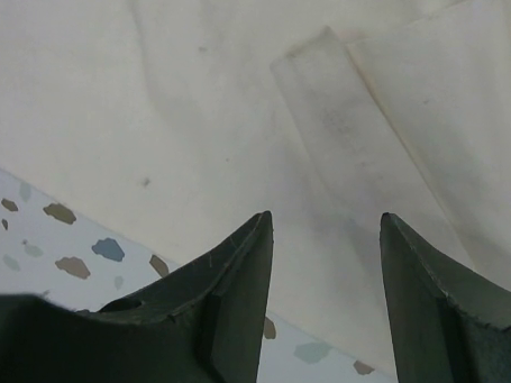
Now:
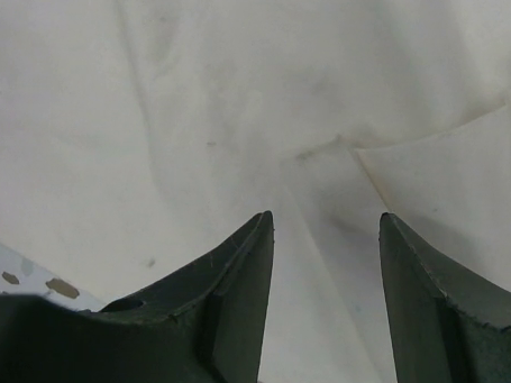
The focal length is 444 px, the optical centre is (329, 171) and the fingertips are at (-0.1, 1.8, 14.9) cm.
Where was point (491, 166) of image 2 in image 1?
[483, 53]
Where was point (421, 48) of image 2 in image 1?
out of view
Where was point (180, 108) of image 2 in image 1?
[172, 13]
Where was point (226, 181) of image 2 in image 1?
[218, 89]
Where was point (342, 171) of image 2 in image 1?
[332, 68]
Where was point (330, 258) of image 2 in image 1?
[323, 166]
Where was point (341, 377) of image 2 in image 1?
[337, 297]
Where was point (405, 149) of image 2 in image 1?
[395, 37]
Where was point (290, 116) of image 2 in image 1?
[279, 14]
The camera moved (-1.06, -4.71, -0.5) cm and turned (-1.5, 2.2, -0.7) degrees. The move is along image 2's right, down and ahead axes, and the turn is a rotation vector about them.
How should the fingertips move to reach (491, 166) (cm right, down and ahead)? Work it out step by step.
Match in image 1: (483, 53)
Lens distortion: small
Corrected for the turn = (483, 53) rotated by (1.5, -2.2, 0.7) degrees = (467, 44)
Disparity in y = 44 − 166 = -122 px
Pixels from centre = 44 − 171 = -127 px
Depth = (focal length × move down − pixels from centre × move ahead) ÷ disparity = (444 × (-4.71) − (-127) × (-0.5)) ÷ (-122) = (-2091.24 − 63.5) ÷ (-122) = -2154.74 ÷ (-122) = 17.7 cm
Right of the camera = (x − centre x) × depth ÷ focal length = (491 − 329) × 17.7 ÷ 444 = 6.5 cm
Down from the camera = (y − centre y) × depth ÷ focal length = (166 − 171) × 17.7 ÷ 444 = -0.2 cm
Offset = (right, down, depth) − fingertips = (6.5, -0.2, 17.7) − (-0.1, 1.8, 14.9) = (6.6, -2.0, 2.8) cm
Would closing now pinch that exact spot? no
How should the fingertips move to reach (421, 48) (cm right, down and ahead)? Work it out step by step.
Match in image 1: out of view, so can't triangulate
Depth by eye ≈ 17.0 cm
Right of the camera = (x − centre x) × depth ÷ focal length = (421 − 329) × 17.0 ÷ 444 = 3.5 cm
Down from the camera = (y − centre y) × depth ÷ focal length = (48 − 171) × 17.0 ÷ 444 = -4.7 cm
Offset = (right, down, depth) − fingertips = (3.5, -4.7, 17.0) − (-0.1, 1.8, 14.9) = (3.6, -6.5, 2.1) cm
Would closing now pinch that exact spot? no
